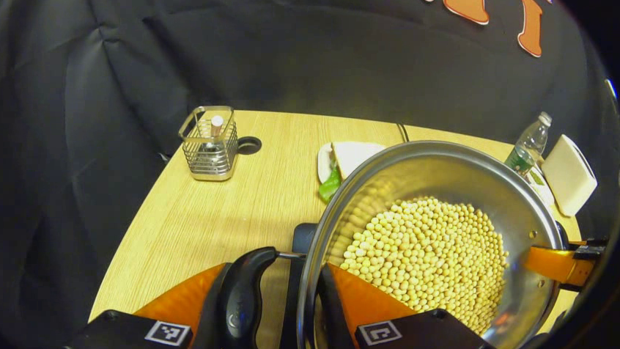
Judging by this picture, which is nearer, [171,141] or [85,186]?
[85,186]

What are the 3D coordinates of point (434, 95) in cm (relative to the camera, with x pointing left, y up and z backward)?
(-36.6, 24.6, -56.3)

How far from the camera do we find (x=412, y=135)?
630 mm

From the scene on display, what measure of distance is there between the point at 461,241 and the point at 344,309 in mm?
172

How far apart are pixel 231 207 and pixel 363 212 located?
0.882 feet

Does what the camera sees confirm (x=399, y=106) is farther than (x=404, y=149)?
Yes

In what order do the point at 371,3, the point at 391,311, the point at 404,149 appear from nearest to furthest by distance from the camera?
the point at 391,311 → the point at 404,149 → the point at 371,3

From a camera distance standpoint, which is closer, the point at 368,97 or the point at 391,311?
the point at 391,311

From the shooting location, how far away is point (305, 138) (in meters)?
0.568

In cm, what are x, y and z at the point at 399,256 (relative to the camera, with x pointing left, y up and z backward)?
(-8.0, -8.1, -18.1)

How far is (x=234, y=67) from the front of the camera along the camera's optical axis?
55.0cm

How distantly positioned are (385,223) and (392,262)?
1.66 inches

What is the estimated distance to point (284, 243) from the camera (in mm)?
352

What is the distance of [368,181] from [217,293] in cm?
13.5

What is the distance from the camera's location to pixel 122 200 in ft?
2.120

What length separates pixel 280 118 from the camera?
0.626 metres

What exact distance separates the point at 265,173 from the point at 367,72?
395mm

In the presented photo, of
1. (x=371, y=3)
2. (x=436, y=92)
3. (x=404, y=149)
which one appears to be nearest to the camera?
(x=404, y=149)

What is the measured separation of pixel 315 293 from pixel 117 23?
832 mm

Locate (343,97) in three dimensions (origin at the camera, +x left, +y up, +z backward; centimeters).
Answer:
(-9.9, 24.1, -61.1)

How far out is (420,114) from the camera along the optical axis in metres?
0.626

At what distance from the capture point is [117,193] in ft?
2.043

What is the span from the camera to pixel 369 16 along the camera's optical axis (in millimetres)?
411
